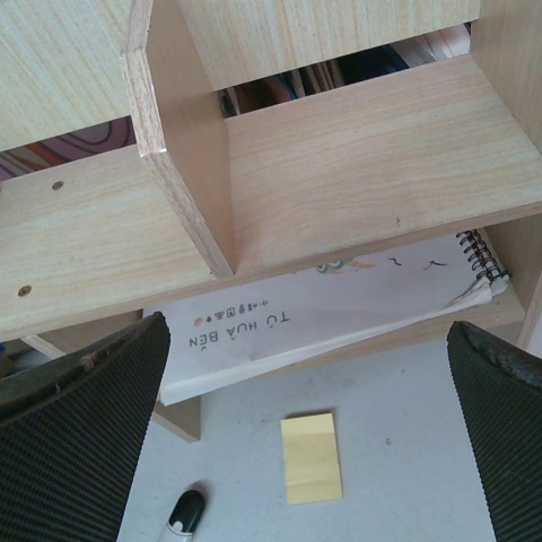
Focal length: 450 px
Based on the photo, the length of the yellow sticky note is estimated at 7.6 cm.
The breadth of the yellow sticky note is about 5.0 cm.
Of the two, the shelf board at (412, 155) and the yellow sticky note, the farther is the yellow sticky note.
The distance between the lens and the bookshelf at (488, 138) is 26.5 cm.
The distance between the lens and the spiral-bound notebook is 35.5 cm.
